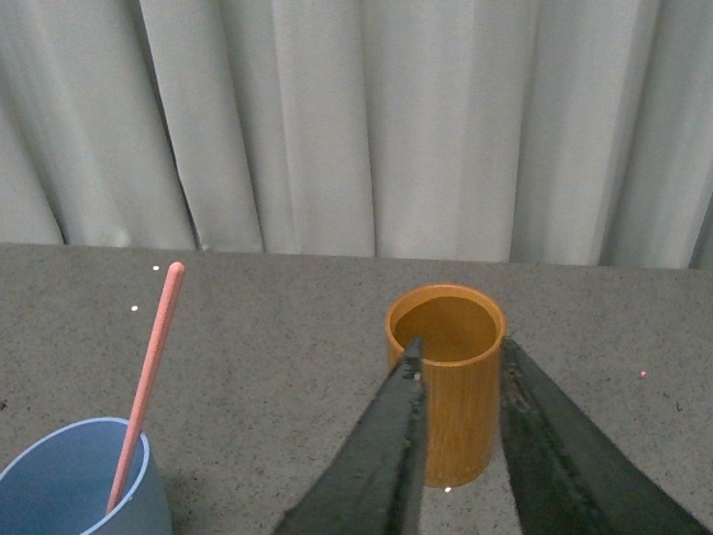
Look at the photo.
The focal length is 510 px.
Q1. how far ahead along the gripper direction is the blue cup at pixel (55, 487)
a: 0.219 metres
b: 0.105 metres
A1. b

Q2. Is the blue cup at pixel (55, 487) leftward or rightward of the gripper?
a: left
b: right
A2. a

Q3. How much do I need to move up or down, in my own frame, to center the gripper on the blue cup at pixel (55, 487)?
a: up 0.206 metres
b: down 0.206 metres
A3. b

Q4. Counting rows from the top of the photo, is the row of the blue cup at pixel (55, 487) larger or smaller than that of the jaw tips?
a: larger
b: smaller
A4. a

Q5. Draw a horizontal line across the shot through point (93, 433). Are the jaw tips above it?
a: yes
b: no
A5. a

